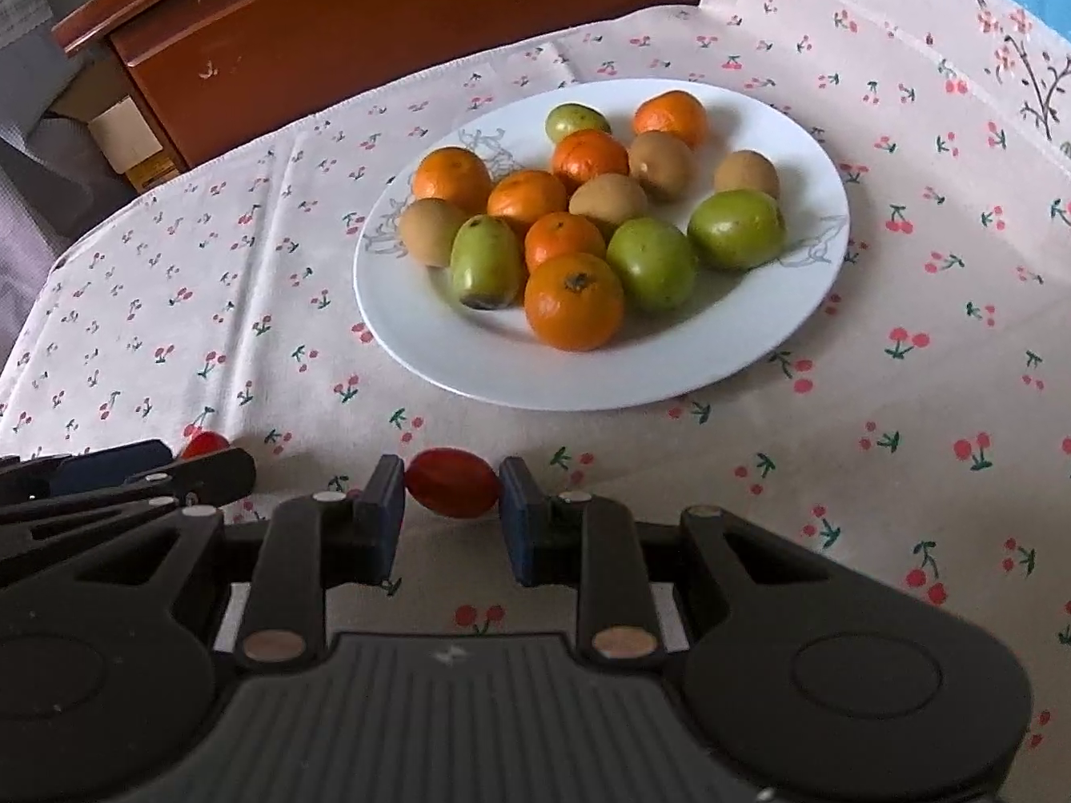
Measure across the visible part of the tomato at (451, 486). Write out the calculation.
Real size ≈ 1.6 cm
Endpoints: (443, 514), (462, 450)
Size in pixels = √((462 − 443)² + (514 − 450)²) = 67 px
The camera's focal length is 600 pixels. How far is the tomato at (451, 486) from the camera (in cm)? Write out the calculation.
Distance from the camera = focal length × real size / size in pixels = 600 × 1.6 / 67 = 14.3 cm
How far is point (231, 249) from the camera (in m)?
0.326
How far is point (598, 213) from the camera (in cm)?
20.7
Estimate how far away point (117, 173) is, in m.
0.571
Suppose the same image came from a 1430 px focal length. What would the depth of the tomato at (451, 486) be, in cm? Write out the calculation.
Distance from the camera = focal length × real size / size in pixels = 1430 × 1.6 / 67 = 34.1 cm
